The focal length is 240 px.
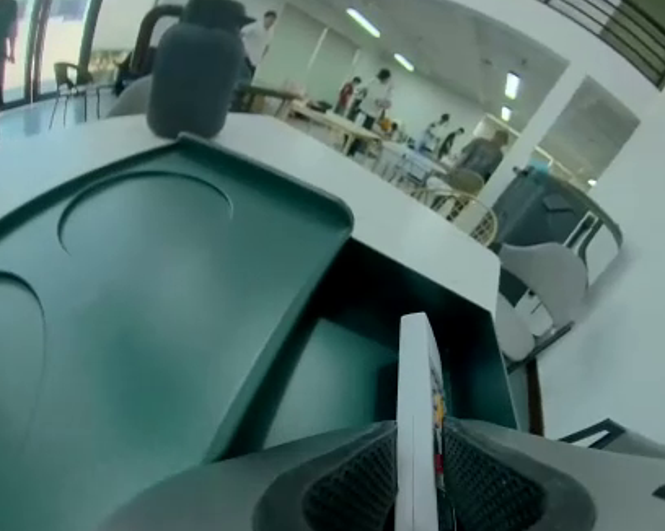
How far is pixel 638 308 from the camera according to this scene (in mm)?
594

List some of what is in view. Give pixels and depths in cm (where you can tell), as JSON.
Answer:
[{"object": "open container", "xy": [310, 372], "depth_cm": 14.9}, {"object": "remote", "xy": [416, 372]}]

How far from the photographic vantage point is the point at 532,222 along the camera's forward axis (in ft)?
3.314

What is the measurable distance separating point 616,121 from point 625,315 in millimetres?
3082

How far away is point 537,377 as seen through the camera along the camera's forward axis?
43.86 inches

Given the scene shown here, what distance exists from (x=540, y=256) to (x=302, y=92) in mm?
6534

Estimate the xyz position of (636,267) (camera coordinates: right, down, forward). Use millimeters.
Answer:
(1644, -58, 712)

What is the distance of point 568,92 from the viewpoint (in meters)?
1.639

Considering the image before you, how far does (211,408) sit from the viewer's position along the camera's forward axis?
0.080 meters

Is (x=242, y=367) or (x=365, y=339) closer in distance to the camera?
(x=242, y=367)

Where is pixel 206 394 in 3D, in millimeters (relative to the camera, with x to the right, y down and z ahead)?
(-47, 43, 82)

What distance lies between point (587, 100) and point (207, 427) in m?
4.195

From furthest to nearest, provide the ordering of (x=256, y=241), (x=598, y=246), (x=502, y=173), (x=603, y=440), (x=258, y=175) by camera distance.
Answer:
(x=502, y=173)
(x=598, y=246)
(x=603, y=440)
(x=258, y=175)
(x=256, y=241)

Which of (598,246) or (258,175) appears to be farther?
(598,246)

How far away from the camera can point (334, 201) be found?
15.9 centimetres

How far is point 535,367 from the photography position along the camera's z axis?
3.906ft

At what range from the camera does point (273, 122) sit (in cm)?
65.7

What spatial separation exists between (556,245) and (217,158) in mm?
1306
